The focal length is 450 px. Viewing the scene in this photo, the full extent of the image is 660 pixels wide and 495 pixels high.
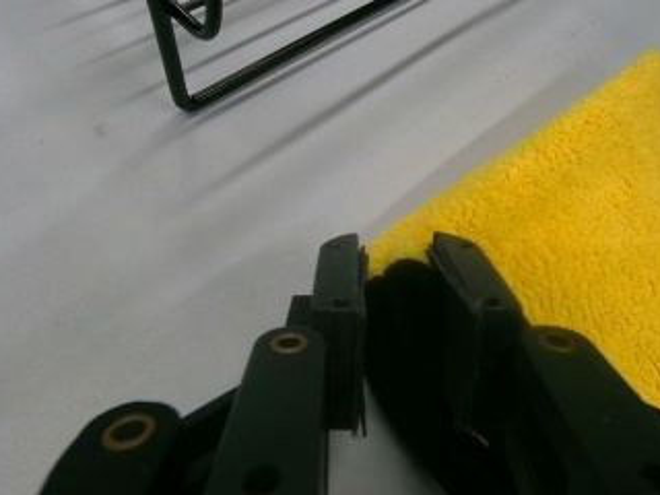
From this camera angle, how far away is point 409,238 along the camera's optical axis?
100 millimetres

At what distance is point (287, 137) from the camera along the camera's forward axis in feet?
0.432

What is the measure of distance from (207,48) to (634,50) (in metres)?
0.171

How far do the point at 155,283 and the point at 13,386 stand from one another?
34mm

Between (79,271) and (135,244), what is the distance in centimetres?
1.3

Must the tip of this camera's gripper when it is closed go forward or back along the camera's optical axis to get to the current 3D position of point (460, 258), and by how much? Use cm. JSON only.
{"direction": "back", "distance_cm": 3.0}

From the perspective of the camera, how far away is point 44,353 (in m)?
0.096

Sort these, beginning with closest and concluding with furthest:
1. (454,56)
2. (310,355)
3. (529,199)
(310,355)
(529,199)
(454,56)

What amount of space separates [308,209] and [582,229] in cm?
6.9

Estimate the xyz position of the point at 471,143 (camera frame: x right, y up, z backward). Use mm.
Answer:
(46, 34, -142)

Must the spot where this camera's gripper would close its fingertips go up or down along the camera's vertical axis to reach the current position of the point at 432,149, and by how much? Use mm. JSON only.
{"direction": "up", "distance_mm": 37}

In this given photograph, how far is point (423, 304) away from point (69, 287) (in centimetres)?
7.9

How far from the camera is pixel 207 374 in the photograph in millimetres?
99

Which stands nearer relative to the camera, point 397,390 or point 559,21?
point 397,390

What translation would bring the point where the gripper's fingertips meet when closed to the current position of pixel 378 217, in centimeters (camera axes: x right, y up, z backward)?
(-0.1, 1.5, -1.2)

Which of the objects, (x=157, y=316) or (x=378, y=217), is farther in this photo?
(x=378, y=217)

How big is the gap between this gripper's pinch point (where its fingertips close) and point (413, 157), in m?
0.043

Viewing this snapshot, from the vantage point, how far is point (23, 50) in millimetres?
130

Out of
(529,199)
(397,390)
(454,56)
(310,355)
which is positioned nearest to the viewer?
(310,355)

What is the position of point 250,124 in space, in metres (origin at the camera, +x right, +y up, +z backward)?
(-0.023, 0.036, -0.132)

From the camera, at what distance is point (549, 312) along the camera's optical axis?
96mm

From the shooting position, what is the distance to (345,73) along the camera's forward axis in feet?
0.483

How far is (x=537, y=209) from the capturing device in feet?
0.349

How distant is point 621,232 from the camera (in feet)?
0.352

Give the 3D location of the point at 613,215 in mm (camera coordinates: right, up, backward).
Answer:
(72, 8, -110)

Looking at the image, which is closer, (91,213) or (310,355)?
(310,355)
